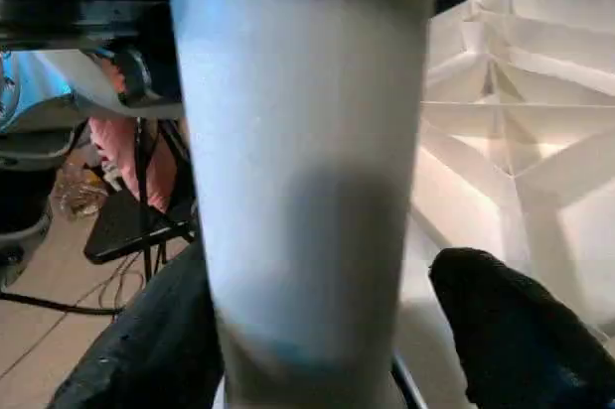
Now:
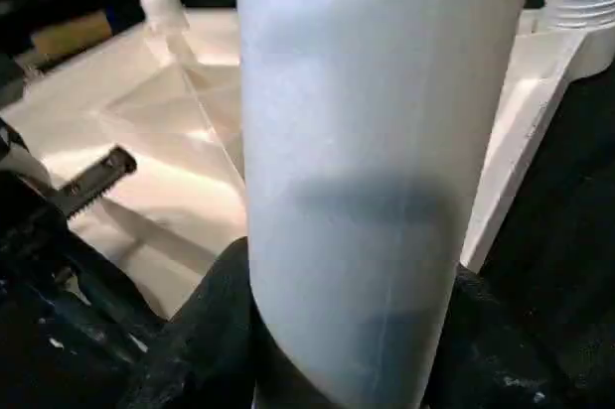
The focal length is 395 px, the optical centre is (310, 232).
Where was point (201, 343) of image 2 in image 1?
on the gripper
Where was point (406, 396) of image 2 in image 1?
on the gripper
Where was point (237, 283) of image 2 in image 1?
on the gripper
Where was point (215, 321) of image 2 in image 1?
on the gripper
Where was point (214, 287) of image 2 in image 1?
on the gripper
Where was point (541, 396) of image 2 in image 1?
on the gripper
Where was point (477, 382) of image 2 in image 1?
on the gripper
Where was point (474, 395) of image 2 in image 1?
on the gripper
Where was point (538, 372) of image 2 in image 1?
on the gripper
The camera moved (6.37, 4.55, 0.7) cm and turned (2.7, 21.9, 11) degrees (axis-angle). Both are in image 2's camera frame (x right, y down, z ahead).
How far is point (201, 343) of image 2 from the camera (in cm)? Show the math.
Match in image 1: it moves with the camera, so can't triangulate
Depth ≈ 6.5 cm
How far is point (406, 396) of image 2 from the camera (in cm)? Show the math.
Match in image 1: it moves with the camera, so can't triangulate
Depth ≈ 7.6 cm
